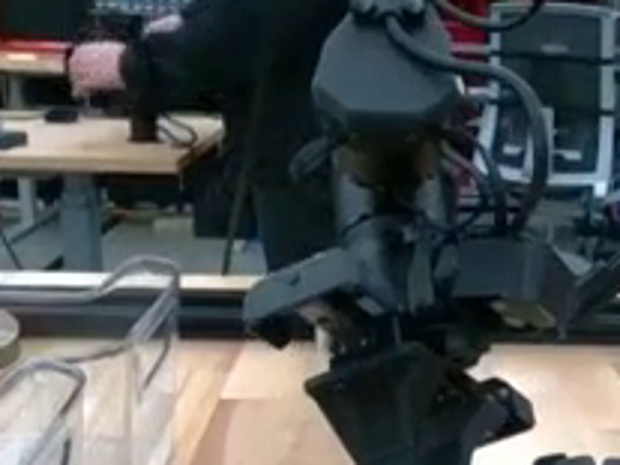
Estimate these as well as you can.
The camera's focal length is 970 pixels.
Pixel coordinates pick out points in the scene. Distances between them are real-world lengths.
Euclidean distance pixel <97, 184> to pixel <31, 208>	0.8 ft.
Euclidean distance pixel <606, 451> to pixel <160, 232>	7.5 ft.
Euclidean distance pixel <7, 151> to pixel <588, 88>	6.8 ft.
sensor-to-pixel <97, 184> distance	7.3 ft.
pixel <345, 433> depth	1.4 ft.
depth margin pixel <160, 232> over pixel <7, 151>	2.2 ft.
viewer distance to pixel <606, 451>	1.8 ft.
